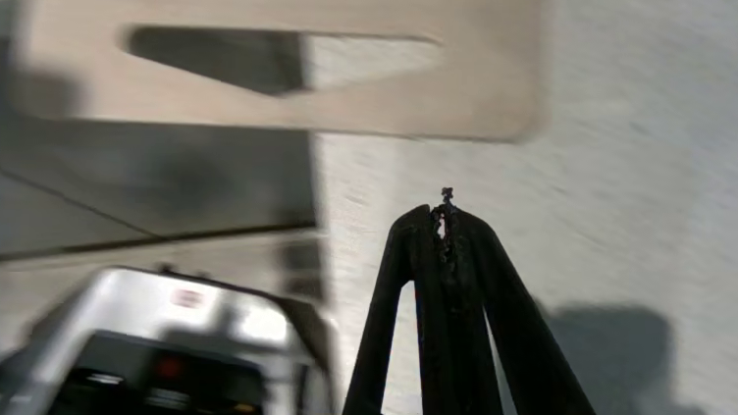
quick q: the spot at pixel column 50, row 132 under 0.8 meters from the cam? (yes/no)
yes
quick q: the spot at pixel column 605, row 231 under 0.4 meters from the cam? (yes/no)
yes
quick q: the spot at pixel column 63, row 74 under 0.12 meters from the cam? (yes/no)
no
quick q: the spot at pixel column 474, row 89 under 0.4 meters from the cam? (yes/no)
yes
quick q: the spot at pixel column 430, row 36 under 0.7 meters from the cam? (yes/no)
yes
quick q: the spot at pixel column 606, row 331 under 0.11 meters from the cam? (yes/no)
no
